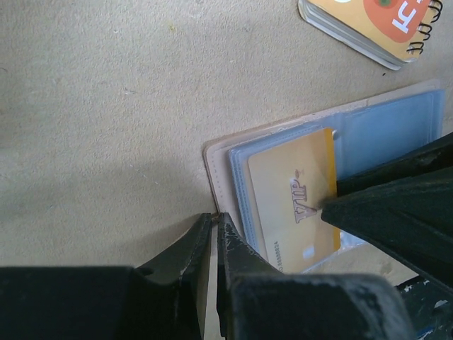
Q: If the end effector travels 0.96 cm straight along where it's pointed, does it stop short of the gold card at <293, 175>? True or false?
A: True
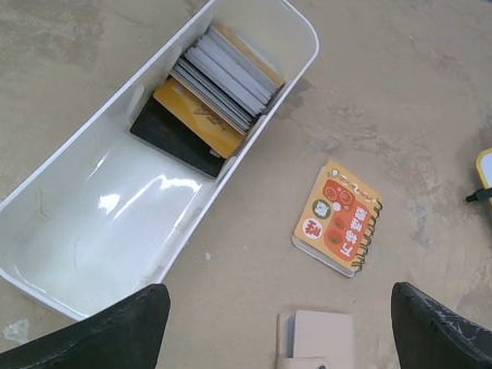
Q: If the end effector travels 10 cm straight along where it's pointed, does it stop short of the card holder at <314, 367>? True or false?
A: False
